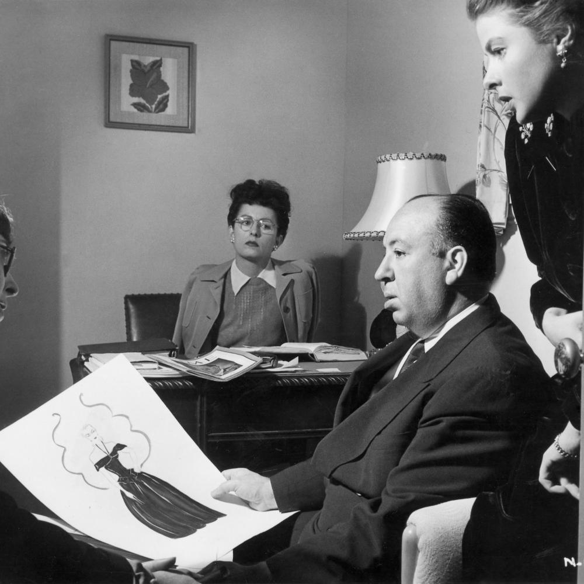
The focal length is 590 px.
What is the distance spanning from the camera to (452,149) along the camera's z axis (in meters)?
1.30

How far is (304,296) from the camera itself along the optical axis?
1988 millimetres

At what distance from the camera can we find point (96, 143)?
1783mm

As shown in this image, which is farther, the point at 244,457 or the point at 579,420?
the point at 244,457

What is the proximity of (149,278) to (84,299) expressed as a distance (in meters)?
0.29

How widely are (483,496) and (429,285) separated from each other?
0.91ft

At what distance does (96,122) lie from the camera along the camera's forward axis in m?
1.79

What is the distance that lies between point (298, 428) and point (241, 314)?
0.62 metres

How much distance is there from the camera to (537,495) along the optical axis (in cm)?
70

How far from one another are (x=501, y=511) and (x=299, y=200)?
1.34 meters

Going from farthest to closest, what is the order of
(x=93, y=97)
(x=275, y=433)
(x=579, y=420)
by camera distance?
(x=93, y=97)
(x=275, y=433)
(x=579, y=420)

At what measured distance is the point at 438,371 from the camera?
786 mm

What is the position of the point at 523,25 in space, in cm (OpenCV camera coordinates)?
(27, -31, 67)

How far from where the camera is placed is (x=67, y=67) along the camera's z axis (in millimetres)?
1653

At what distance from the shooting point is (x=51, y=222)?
5.88ft

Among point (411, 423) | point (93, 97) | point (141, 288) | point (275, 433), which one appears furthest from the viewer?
point (141, 288)

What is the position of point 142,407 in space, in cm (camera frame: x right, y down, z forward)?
(-25, 19, 98)

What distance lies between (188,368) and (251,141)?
0.84 meters

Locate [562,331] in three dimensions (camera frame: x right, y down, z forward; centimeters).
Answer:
(32, 5, 70)

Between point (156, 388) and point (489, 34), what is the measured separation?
3.23ft

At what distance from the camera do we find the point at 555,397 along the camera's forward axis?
691mm

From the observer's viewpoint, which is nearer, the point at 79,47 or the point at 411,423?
the point at 411,423

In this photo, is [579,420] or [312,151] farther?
[312,151]
